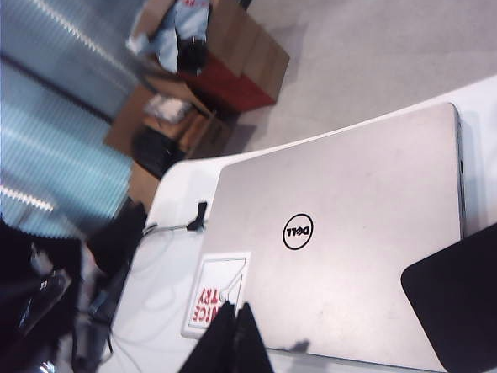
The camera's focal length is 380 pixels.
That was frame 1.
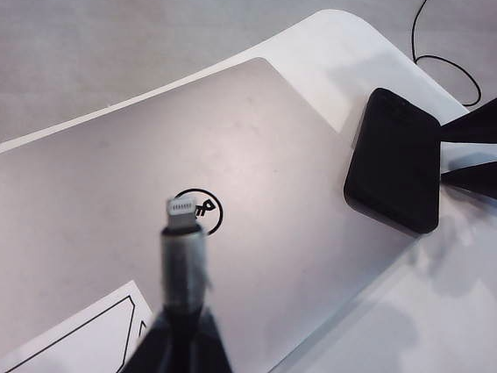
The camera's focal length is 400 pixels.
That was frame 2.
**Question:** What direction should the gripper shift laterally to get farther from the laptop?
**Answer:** right

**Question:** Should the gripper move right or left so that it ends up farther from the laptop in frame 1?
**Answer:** left

